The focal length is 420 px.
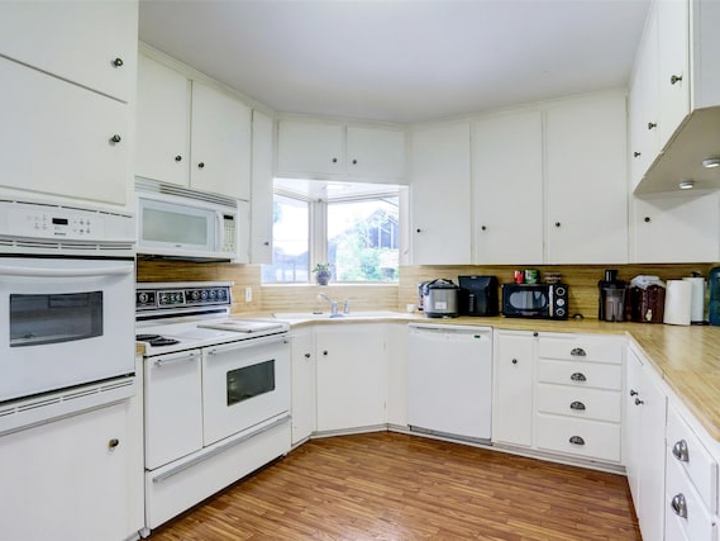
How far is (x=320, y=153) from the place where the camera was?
3.24 m

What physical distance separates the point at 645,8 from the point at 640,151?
70 centimetres

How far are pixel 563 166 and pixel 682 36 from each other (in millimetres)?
1540

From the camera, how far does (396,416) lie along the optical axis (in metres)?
3.09

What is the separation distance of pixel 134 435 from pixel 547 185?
2.88 meters

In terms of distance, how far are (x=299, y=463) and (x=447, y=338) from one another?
4.15ft

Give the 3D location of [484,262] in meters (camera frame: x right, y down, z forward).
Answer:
(0.93, -0.06, 3.13)

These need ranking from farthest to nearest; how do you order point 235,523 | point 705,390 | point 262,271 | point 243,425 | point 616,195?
1. point 262,271
2. point 616,195
3. point 243,425
4. point 235,523
5. point 705,390

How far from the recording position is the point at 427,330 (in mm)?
2981

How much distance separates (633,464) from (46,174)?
9.27 ft

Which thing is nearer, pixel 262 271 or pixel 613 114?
pixel 613 114

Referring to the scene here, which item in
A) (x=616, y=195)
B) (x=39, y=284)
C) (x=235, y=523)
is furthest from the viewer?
(x=616, y=195)

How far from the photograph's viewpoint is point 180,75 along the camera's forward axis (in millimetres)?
2431

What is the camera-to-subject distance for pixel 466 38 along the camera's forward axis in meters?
2.17

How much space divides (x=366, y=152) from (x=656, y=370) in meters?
2.47

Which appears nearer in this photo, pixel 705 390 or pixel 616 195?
pixel 705 390

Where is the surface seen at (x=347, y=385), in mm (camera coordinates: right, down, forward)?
(-92, 835, 3015)

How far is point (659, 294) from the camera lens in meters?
2.64

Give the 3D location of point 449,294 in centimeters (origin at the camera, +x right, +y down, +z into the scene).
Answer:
(67, 18, 309)

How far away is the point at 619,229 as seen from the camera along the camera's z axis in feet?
9.02

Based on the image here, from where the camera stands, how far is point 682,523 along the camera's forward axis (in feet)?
3.70

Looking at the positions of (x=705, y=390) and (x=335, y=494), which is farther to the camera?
(x=335, y=494)

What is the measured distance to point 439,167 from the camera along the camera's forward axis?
328cm
